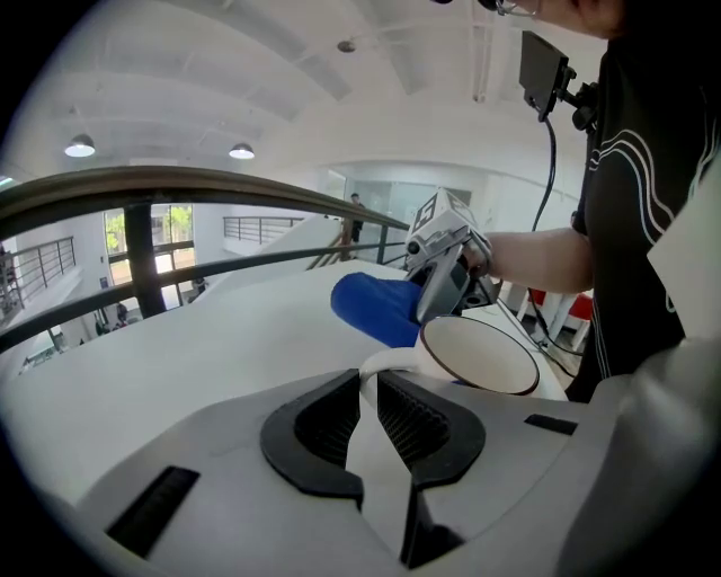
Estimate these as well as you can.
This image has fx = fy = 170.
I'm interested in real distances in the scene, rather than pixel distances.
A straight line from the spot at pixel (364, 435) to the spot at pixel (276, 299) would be 28 cm long.
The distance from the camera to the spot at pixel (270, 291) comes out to 34 cm.
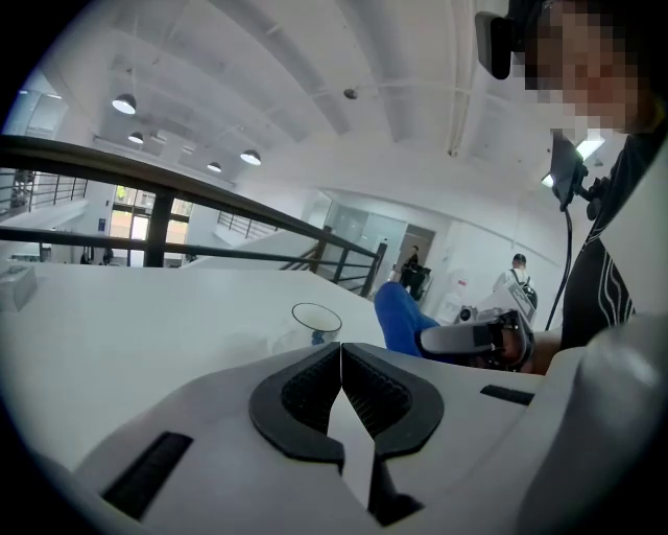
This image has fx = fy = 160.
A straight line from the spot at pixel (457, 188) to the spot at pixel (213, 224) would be 757 cm long.
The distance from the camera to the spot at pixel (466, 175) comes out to 238 cm.
